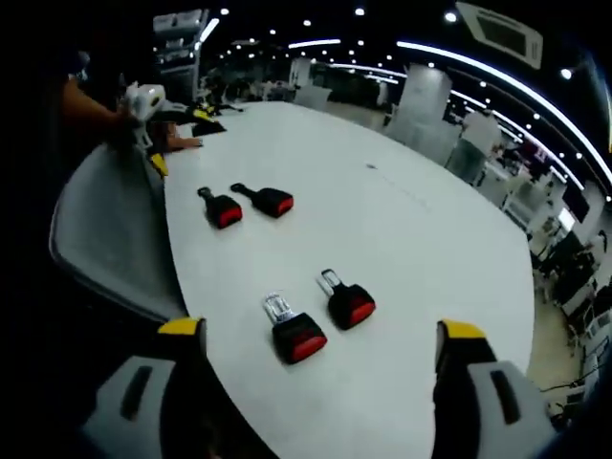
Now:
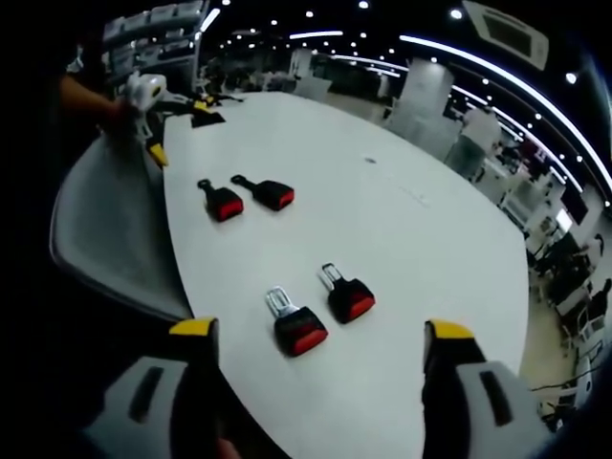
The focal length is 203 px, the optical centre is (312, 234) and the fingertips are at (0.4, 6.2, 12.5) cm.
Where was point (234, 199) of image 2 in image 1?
[234, 206]
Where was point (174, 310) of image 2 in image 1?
[172, 314]
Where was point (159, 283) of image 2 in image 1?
[159, 288]
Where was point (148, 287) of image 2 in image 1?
[148, 292]
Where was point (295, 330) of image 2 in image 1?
[293, 336]
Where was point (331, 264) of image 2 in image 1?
[330, 270]
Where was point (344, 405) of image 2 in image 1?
[345, 413]
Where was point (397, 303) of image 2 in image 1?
[399, 308]
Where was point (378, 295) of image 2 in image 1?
[378, 299]
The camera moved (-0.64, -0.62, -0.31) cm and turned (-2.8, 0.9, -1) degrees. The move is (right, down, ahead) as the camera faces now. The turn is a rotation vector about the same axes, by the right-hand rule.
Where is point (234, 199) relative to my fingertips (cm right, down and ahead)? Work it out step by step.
Same point in image 1: (234, 206)
Lens distortion: small
Without the rotation = (234, 206) rotated by (2.8, -0.9, 1) degrees = (230, 194)
Shift in y = 194 - 199 = -5 px, too small to triangulate
Depth by eye ≈ 32.3 cm
Right of the camera ≈ -13.3 cm
Down from the camera ≈ -6.0 cm
Offset = (right, down, depth) - fingertips = (-13.3, -6.0, 32.3) - (0.4, 6.2, 12.5) = (-13.7, -12.2, 19.8) cm
Between the fingers? no
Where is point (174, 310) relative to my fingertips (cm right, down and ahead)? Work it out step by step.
Same point in image 1: (172, 314)
Lens distortion: too large to triangulate
Depth by eye ≈ 18.9 cm
Right of the camera ≈ -16.6 cm
Down from the camera ≈ 9.1 cm
Offset = (right, down, depth) - fingertips = (-16.6, 9.1, 18.9) - (0.4, 6.2, 12.5) = (-17.0, 2.9, 6.4) cm
Between the fingers? no
